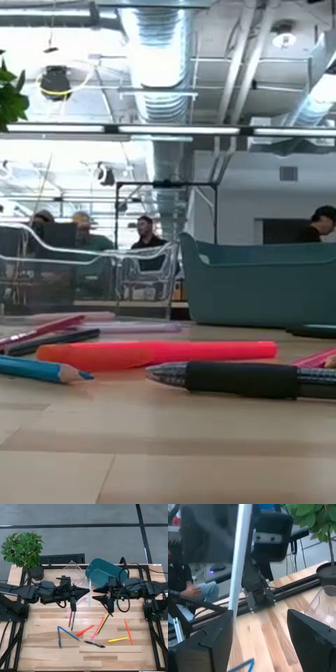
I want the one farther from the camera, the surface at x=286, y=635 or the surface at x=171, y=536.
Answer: surface at x=286, y=635
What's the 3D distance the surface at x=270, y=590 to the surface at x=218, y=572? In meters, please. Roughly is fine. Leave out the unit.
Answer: 0.44
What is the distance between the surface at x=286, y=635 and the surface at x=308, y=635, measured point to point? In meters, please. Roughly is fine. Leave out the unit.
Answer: 0.48
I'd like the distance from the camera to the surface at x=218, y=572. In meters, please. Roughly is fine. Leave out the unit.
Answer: 1.02
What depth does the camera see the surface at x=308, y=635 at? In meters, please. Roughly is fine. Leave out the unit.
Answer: 0.08
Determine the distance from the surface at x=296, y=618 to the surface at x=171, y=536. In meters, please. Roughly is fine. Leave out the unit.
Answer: 0.14
